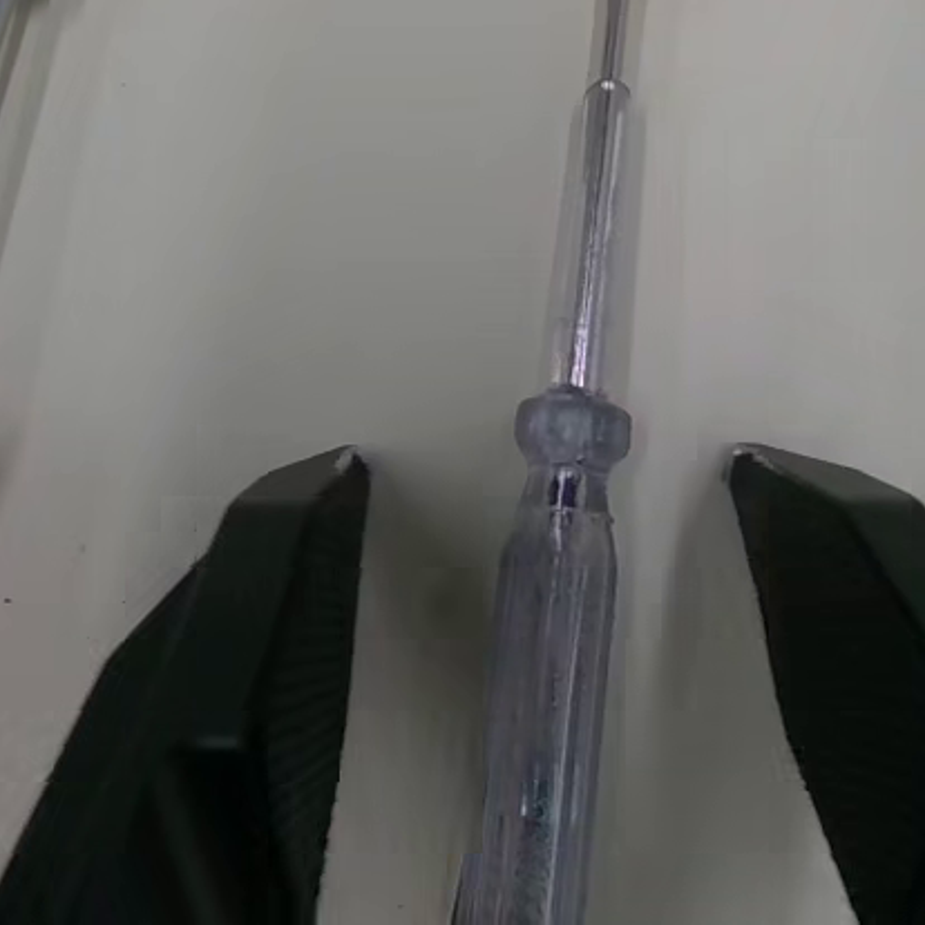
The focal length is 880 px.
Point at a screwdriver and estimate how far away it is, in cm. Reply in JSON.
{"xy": [523, 874], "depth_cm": 8.7}
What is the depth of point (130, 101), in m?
0.107
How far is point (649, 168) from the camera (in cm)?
10.5
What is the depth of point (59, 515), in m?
0.099
